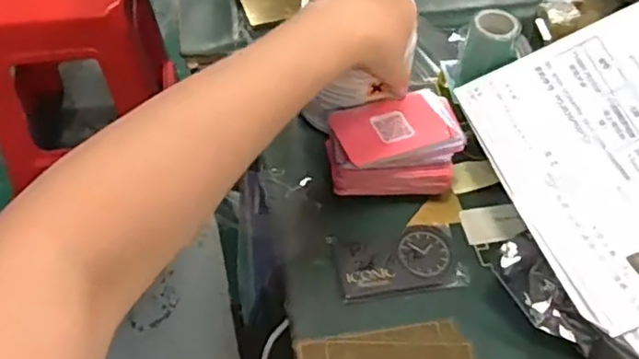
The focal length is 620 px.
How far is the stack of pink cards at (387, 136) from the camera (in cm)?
48.7
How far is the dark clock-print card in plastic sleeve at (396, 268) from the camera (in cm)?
45.5
